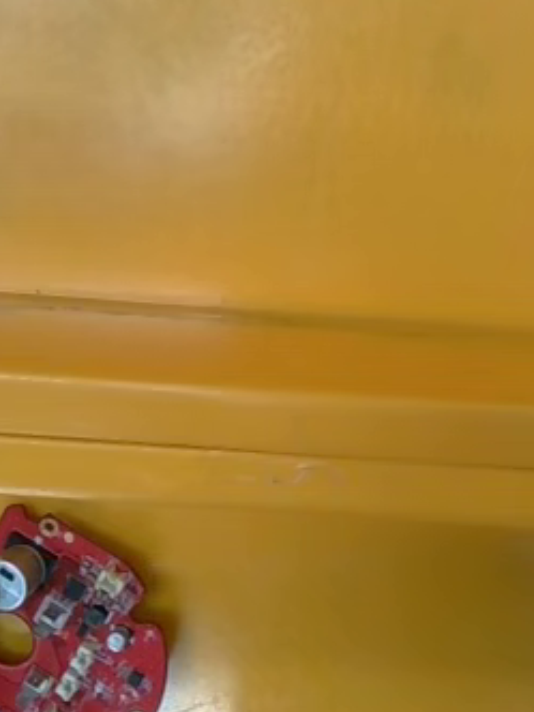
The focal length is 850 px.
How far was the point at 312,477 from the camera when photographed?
195 millimetres

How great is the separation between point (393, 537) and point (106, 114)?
0.154m

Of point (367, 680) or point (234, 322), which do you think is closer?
point (234, 322)

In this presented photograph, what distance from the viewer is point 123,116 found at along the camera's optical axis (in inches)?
9.42

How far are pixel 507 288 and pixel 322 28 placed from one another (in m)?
0.090

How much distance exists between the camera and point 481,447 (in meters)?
0.191

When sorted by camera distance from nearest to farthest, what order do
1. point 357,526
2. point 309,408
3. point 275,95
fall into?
1. point 309,408
2. point 275,95
3. point 357,526

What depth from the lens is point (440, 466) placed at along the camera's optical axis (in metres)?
0.193

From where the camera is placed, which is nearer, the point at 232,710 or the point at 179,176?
the point at 179,176

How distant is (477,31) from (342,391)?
11.1 centimetres

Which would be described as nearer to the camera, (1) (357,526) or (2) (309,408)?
(2) (309,408)

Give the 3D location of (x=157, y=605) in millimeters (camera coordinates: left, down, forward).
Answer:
(36, 82, 275)

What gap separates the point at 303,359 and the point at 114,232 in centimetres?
7.2

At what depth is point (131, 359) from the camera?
0.208m

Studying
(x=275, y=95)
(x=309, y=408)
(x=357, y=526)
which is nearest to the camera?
(x=309, y=408)

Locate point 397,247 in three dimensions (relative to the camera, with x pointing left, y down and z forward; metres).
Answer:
(-0.038, -0.031, 0.245)

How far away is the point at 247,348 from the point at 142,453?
4.4cm

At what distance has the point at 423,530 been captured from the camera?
0.266 meters

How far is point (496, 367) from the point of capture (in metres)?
0.218

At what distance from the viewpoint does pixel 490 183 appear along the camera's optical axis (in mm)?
240

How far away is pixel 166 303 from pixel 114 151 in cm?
4.5

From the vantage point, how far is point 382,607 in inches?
10.75

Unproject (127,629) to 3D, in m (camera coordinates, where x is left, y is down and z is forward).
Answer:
(0.044, 0.086, 0.263)
